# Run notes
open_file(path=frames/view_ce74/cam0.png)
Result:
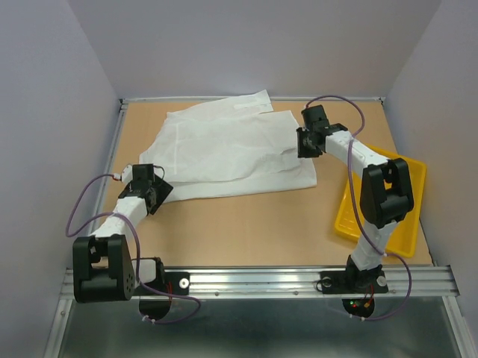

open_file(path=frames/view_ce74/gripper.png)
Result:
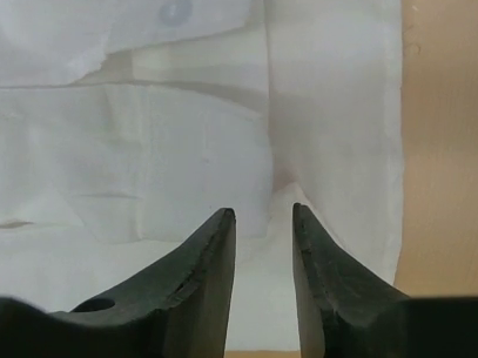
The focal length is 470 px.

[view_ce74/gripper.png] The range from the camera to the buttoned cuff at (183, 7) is 186 mm.
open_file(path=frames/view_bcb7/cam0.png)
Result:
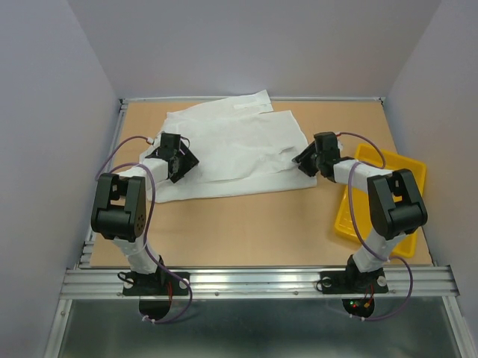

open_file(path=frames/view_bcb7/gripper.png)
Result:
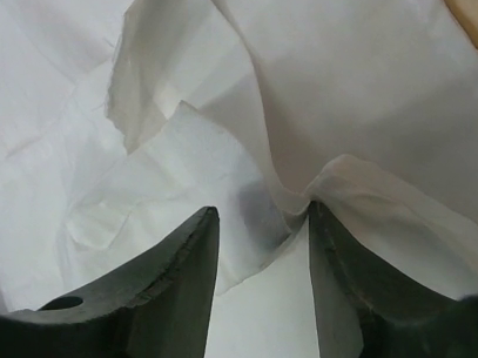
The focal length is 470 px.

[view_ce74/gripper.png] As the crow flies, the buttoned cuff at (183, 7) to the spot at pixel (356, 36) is 71 mm.
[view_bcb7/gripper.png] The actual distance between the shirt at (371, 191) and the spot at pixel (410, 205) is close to 13 mm.
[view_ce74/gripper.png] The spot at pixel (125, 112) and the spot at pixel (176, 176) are 35 mm apart.
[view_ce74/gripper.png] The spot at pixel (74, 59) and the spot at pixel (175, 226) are 83 mm apart.
